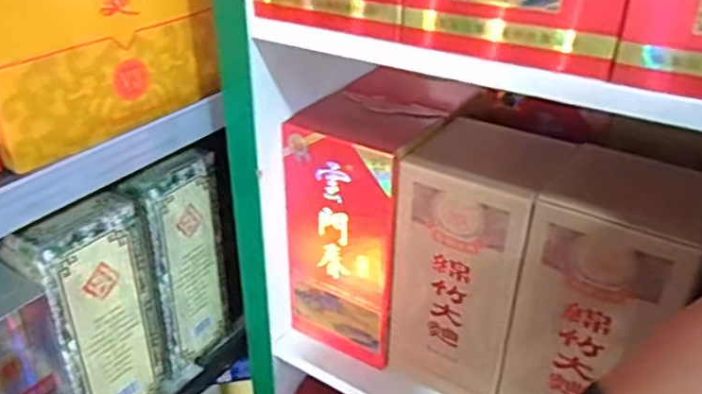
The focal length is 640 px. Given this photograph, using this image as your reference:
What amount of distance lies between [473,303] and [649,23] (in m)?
0.31

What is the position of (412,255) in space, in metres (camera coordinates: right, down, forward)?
(0.060, 0.059, 0.642)

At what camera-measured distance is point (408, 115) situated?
2.193ft

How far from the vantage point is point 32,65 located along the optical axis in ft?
1.71

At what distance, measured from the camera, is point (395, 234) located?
0.64 m

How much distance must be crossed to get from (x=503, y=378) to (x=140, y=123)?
445mm

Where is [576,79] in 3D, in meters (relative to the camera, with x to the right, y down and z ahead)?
(0.147, -0.076, 0.437)

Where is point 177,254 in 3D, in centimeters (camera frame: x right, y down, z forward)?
(-20.3, 6.7, 73.0)

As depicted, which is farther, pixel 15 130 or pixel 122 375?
pixel 122 375

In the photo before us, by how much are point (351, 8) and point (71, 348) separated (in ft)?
1.41

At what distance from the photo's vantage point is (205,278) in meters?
0.80

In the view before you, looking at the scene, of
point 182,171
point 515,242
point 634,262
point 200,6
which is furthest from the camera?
point 182,171

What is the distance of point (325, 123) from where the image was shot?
0.66 meters

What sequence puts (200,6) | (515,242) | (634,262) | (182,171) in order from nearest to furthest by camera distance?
(634,262)
(515,242)
(200,6)
(182,171)

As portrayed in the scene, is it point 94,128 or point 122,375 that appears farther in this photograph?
point 122,375

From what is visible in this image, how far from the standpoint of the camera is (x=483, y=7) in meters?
0.45

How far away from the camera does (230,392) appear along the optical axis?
1.08 m

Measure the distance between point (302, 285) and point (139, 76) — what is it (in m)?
0.30

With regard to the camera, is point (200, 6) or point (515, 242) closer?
point (515, 242)

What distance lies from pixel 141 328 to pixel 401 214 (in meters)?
0.32

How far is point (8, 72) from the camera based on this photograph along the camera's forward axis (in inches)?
19.84

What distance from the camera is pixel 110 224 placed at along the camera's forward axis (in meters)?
0.62

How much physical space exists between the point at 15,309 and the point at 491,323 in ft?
1.48
